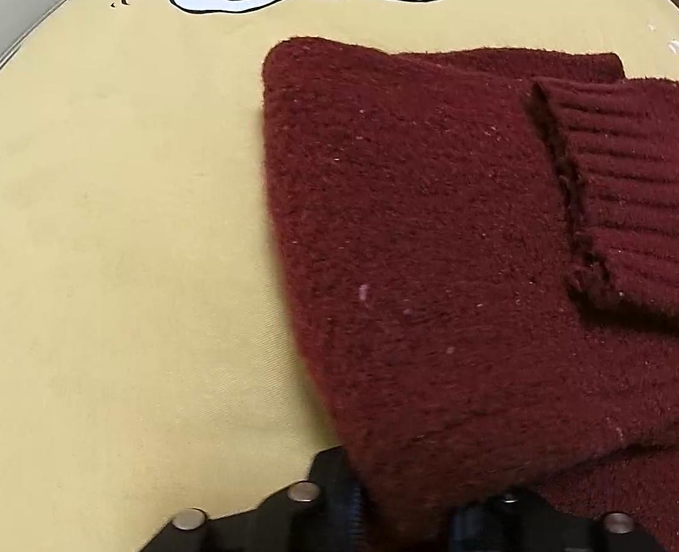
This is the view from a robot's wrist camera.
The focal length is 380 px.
For the log: distance between the point at (137, 260) and the maroon knitted sweater located at (461, 275)? Roughly 4.9 inches.
Tell me how much more distant the point at (470, 30) is than the point at (520, 390). Roughly 5.1 inches.
Can you tell me whether the point at (350, 285) or the point at (137, 260) is closer to the camera? The point at (350, 285).
Please compute the straight-line distance between the point at (538, 250) and the point at (520, 390). Roughly 1.9 inches.
So how far away from us is the maroon knitted sweater located at (461, 275) in this picture? Roughly 4.2 inches.
Who's closer to the camera, the point at (538, 250) or the point at (97, 276)? The point at (538, 250).
Depth to the point at (626, 380), please. Roughly 3.6 inches.
